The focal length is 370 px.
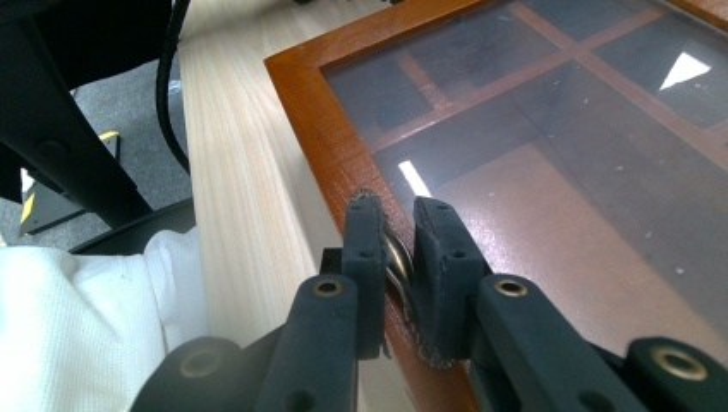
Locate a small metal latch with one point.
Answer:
[395, 258]

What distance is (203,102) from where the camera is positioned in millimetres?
292

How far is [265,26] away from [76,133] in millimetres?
215

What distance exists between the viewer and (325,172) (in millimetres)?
162

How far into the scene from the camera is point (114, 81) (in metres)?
1.618

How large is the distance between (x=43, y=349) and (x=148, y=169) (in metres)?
1.210

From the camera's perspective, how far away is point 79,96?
160.4cm

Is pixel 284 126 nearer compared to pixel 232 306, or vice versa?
pixel 232 306

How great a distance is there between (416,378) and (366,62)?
0.170m

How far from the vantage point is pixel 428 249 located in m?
0.087

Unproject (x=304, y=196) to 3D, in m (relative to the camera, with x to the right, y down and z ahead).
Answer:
(-0.035, -0.005, 0.226)

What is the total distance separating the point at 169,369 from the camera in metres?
0.055

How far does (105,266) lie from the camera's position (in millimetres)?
312

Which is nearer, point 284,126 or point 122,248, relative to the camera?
point 284,126

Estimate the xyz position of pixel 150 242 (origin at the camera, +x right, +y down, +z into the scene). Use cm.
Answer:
(-19.6, 3.4, 34.2)

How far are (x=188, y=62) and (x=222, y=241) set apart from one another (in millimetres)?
193

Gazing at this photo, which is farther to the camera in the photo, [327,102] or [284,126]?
[284,126]

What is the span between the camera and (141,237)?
1.362 ft
